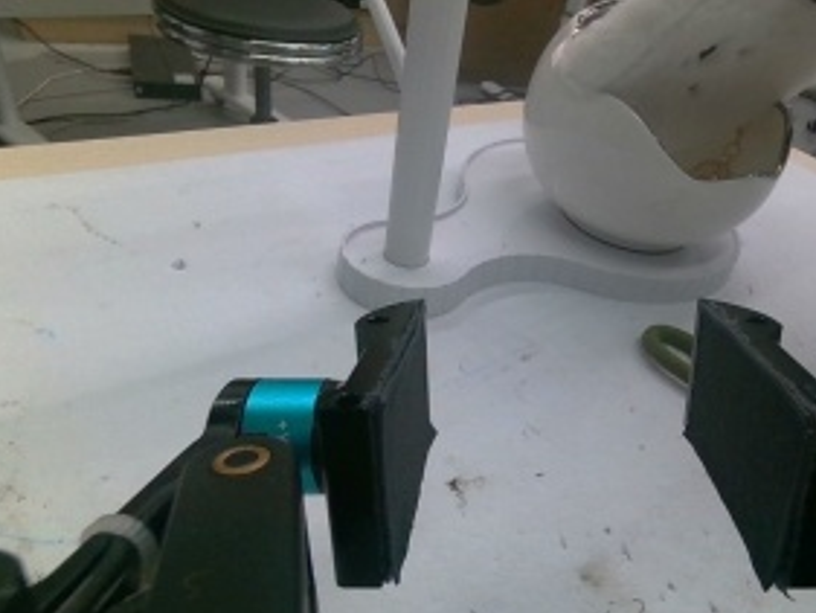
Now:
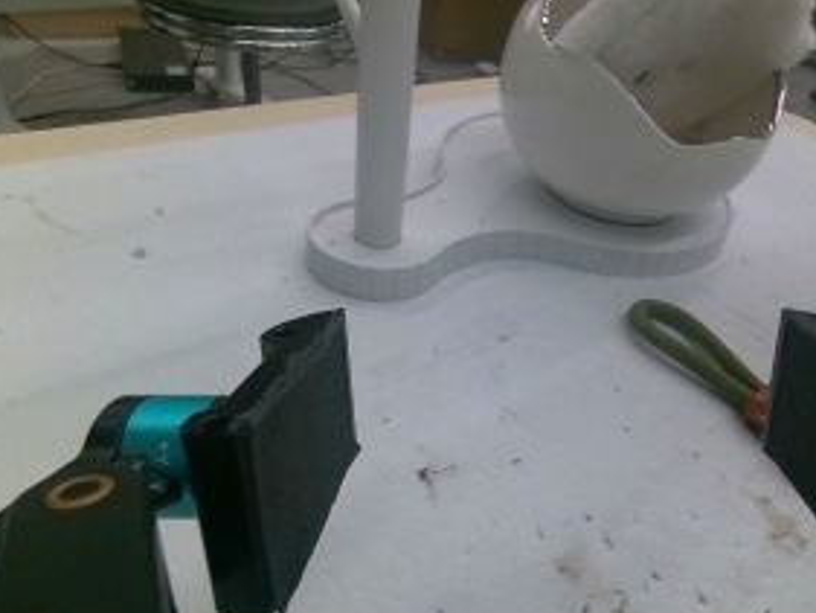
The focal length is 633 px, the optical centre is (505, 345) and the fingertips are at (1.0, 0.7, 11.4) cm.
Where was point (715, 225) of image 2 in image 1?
[723, 255]
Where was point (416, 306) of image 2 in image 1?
[442, 324]
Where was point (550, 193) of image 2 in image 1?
[567, 219]
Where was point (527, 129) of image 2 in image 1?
[548, 156]
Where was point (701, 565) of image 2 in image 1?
[713, 577]
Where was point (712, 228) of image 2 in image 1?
[721, 257]
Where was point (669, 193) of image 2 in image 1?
[681, 222]
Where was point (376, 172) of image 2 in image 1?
[410, 193]
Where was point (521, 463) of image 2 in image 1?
[544, 477]
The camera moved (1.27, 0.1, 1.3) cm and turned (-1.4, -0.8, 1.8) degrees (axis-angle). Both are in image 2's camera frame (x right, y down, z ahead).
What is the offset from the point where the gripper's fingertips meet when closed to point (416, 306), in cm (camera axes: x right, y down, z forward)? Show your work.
Same point in image 1: (442, 324)
Lens distortion: small
With the camera's turn undone = (442, 324) rotated by (1.4, 0.8, -1.8) degrees = (450, 310)
Parallax in x = 450 − 416 = 34 px
Pixels from centre = 450 − 505 = -55 px
Depth = (focal length × move right − pixels from centre × move ahead) / parallax = (633 × 1.27 − (-55) × 1.3) / 34 = (803.91 − (-71.5)) / 34 = 875.41 / 34 = 25.7 cm
Right of the camera = (x − centre x) × depth / focal length = (416 − 505) × 25.7 / 633 = -3.6 cm
Down from the camera = (y − centre y) × depth / focal length = (306 − 345) × 25.7 / 633 = -1.6 cm
From the fingertips = (right, down, depth) − fingertips = (-3.6, -1.6, 25.7) − (1.0, 0.7, 11.4) = (-4.6, -2.3, 14.3) cm
Between the fingers? no
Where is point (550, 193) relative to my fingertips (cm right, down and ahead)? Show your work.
Same point in image 1: (567, 219)
Lens distortion: small
With the camera's turn undone = (567, 219) rotated by (1.4, 0.8, -1.8) degrees = (572, 201)
Parallax in x = 572 − 550 = 22 px
Pixels from centre = 572 − 505 = 67 px
Depth = (focal length × move right − pixels from centre × move ahead) / parallax = (633 × 1.27 − 67 × 1.3) / 22 = (803.91 − 87.1) / 22 = 716.81 / 22 = 32.6 cm
Right of the camera = (x − centre x) × depth / focal length = (550 − 505) × 32.6 / 633 = 2.3 cm
Down from the camera = (y − centre y) × depth / focal length = (193 − 345) × 32.6 / 633 = -7.8 cm
From the fingertips = (right, down, depth) − fingertips = (2.3, -7.8, 32.6) − (1.0, 0.7, 11.4) = (1.3, -8.5, 21.2) cm
Between the fingers? no
